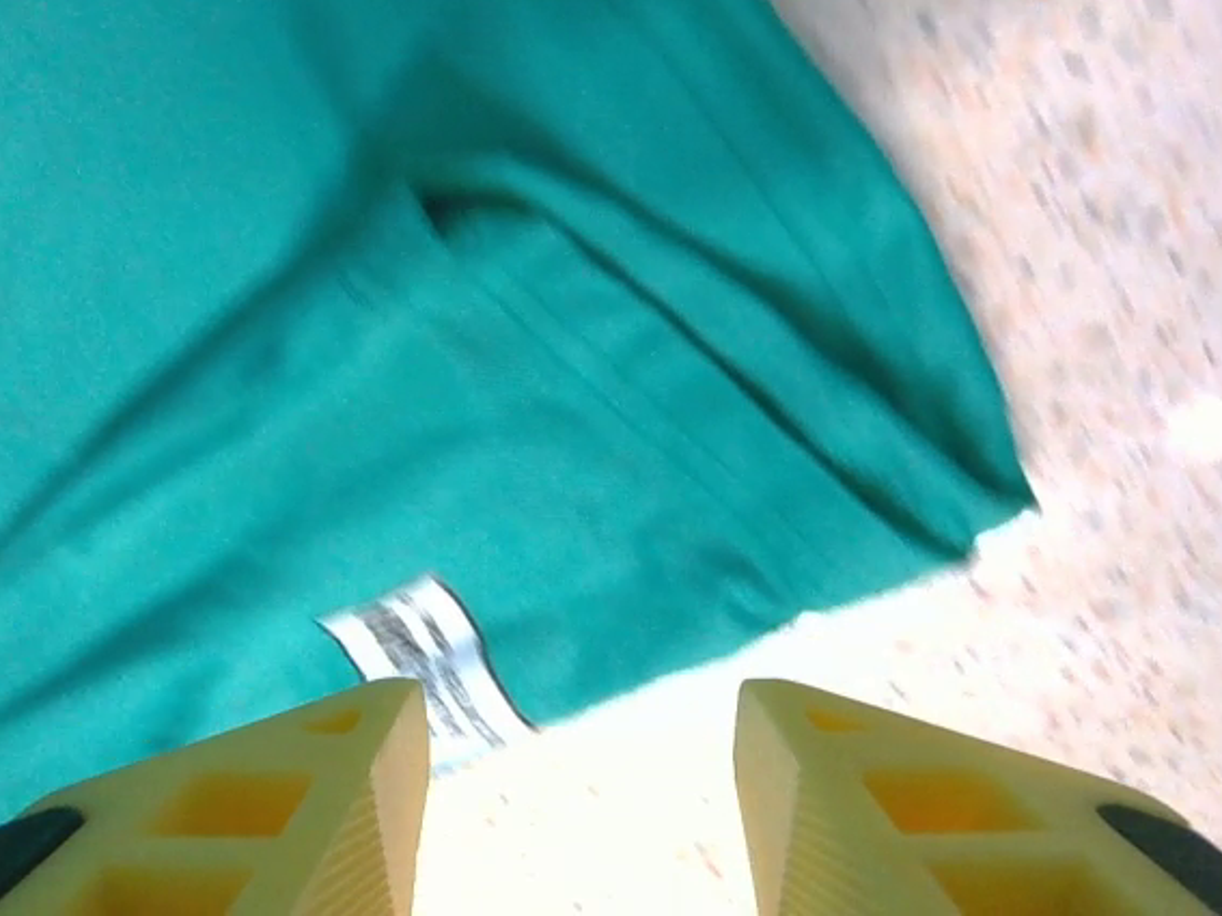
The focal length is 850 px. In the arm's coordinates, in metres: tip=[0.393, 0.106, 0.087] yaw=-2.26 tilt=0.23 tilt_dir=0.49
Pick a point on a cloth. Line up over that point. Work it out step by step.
Cloth: pixel (352, 238)
Where the gripper would land: (660, 451)
Gap right in the picture: about -0.058 m
Gap up in the picture: about 0.039 m
Picture right, in the arm's axes = (cos(yaw), sin(yaw)) = (cos(-2.26), sin(-2.26)) = (-0.636, -0.772)
Picture up, in the arm's axes = (-sin(yaw), cos(yaw)) = (0.772, -0.636)
Move = gap right * picture right + gap up * picture up = -0.058 * (-0.636, -0.772) + 0.039 * (0.772, -0.636) = (0.067, 0.020) m
Goal = tip + move = (0.393, 0.106) + (0.067, 0.020) = (0.460, 0.126) m
Distance to move = sqrt(0.067^2 + 0.020^2) = 0.070 m
Lined up before moving (within 0.02 m)? 0.070 >= 0.02, so no
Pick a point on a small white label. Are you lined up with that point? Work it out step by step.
Small white label: pixel (414, 634)
Where the gripper would land: (660, 451)
Gap right in the picture: about -0.055 m
Gap up in the picture: about -0.052 m
Picture right, in the arm's axes = (cos(yaw), sin(yaw)) = (cos(-2.26), sin(-2.26)) = (-0.636, -0.772)
Picture up, in the arm's axes = (-sin(yaw), cos(yaw)) = (0.772, -0.636)
Move = gap right * picture right + gap up * picture up = -0.055 * (-0.636, -0.772) + (-0.052) * (0.772, -0.636) = (-0.005, 0.076) m
Goal = tip + move = (0.393, 0.106) + (-0.005, 0.076) = (0.388, 0.182) m
Distance to move = sqrt((-0.005)^2 + 0.076^2) = 0.076 m
Lined up (within 0.02 m)? 0.076 >= 0.02, so no
